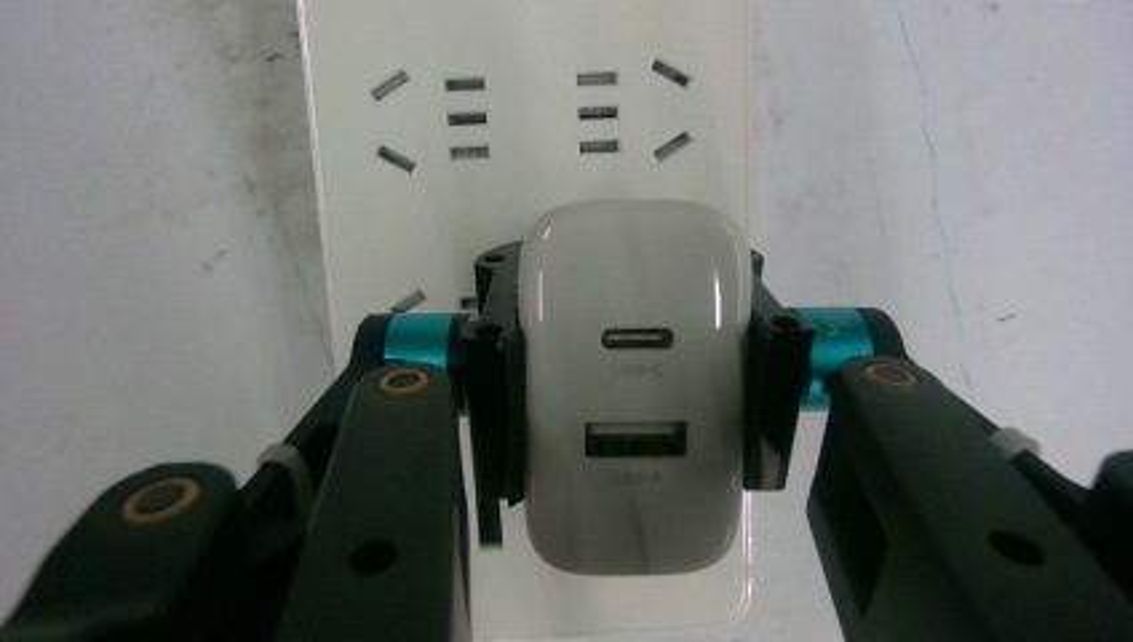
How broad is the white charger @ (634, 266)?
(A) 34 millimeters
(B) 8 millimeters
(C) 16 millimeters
A

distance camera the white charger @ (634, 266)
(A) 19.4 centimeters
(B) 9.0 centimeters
B

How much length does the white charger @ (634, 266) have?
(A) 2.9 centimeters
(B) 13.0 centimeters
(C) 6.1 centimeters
C

